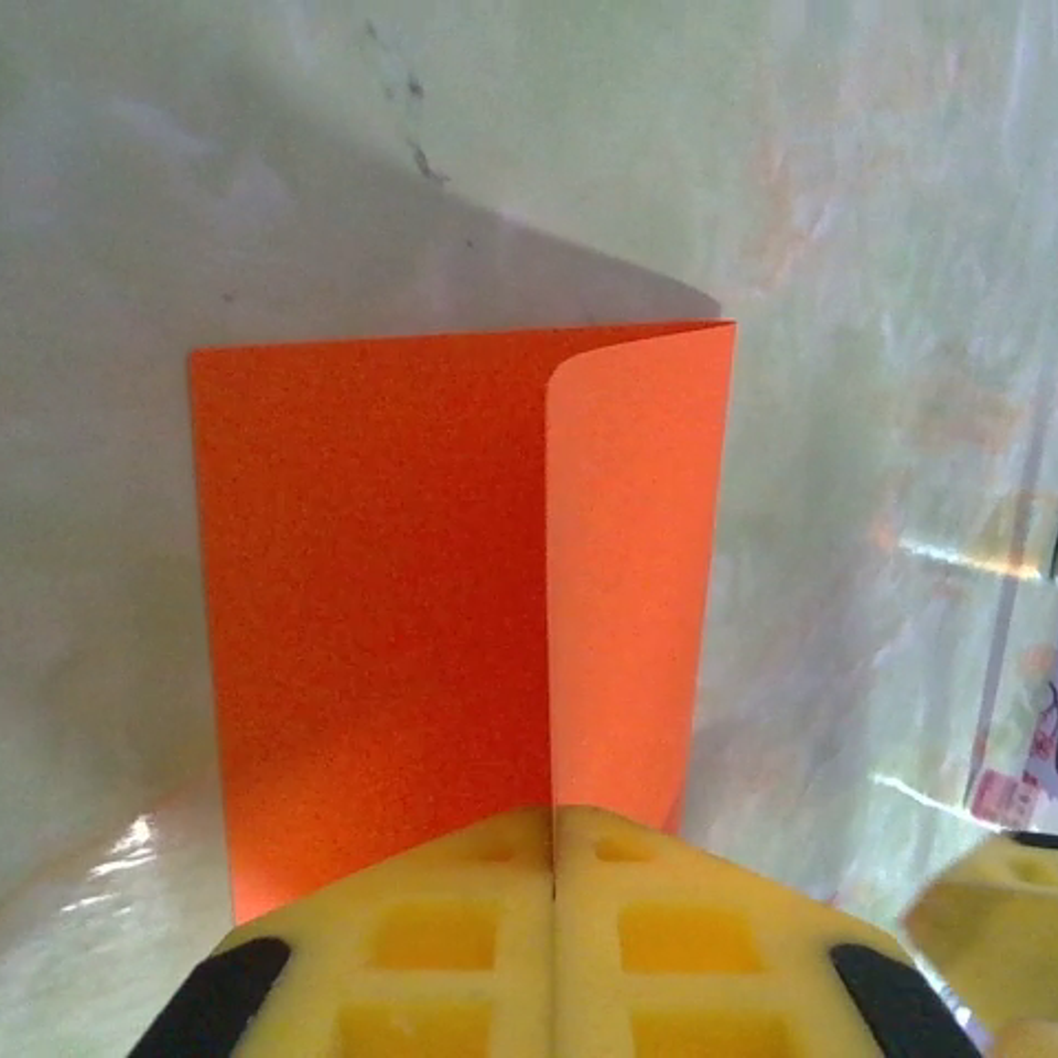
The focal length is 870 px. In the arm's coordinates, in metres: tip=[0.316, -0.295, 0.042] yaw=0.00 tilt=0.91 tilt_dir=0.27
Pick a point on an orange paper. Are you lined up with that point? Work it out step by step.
Orange paper: pixel (393, 598)
Where the gripper would land if it went straight down: (533, 788)
Offset right in the picture: about -0.010 m
Offset up in the picture: about 0.023 m
Picture right, in the arm's axes = (cos(yaw), sin(yaw)) = (cos(0.00), sin(0.00)) = (1.000, 0.000)
Picture up, in the arm's axes = (-sin(yaw), cos(yaw)) = (0.000, 1.000)
Move = offset right * picture right + offset up * picture up = -0.010 * (1.000, 0.000) + 0.023 * (0.000, 1.000) = (-0.010, 0.023) m
Target = tip + move = (0.316, -0.295) + (-0.010, 0.023) = (0.306, -0.272) m
Length of the move = sqrt((-0.010)^2 + 0.023^2) = 0.025 m
Lined up (within 0.02 m)? 0.025 >= 0.02, so no
